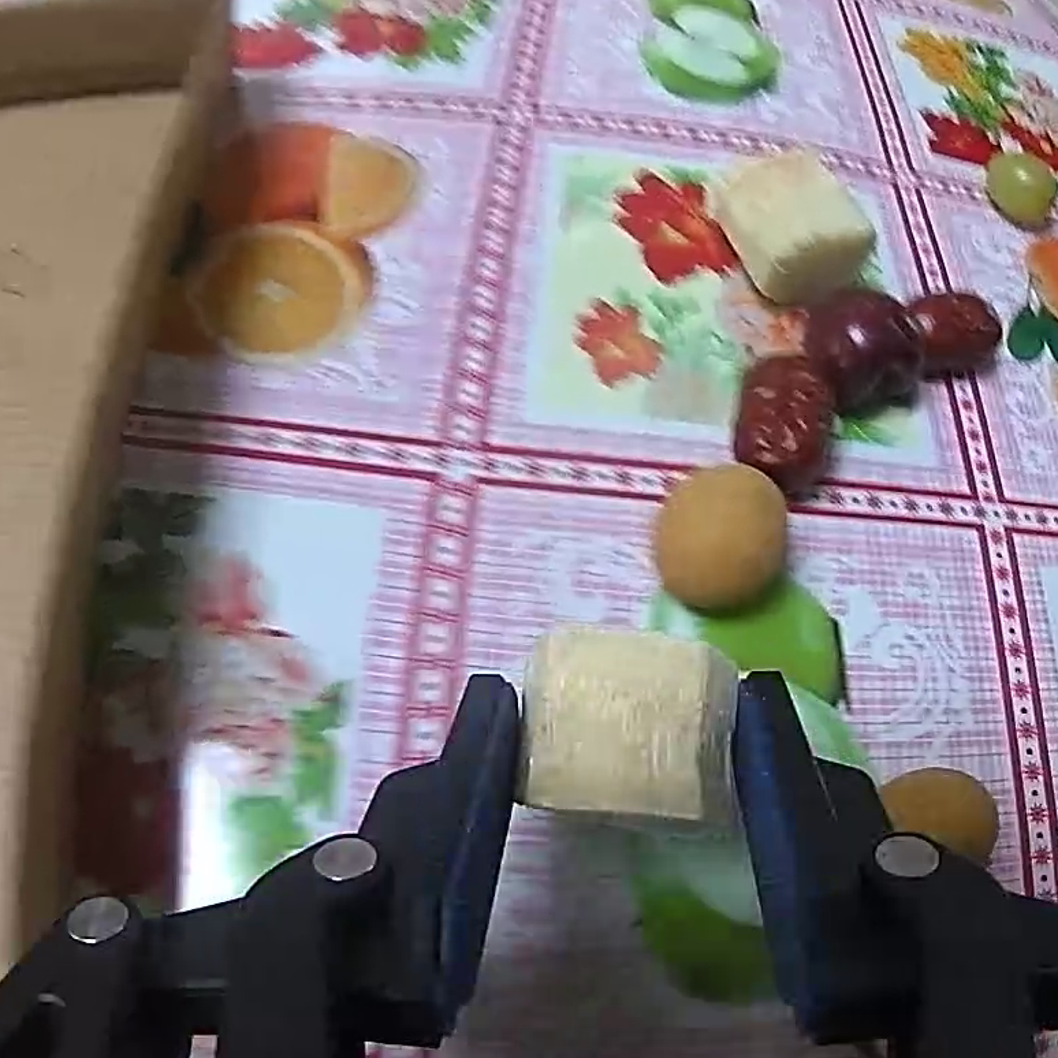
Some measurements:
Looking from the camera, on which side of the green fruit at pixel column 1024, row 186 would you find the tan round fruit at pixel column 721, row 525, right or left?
Left
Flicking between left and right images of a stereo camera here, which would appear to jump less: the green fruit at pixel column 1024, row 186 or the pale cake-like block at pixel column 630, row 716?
The green fruit
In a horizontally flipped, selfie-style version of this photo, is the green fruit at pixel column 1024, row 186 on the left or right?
Left
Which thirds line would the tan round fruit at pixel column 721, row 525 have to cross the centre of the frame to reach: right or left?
Left
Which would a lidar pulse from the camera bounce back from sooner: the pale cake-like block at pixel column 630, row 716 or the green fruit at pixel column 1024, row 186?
The pale cake-like block
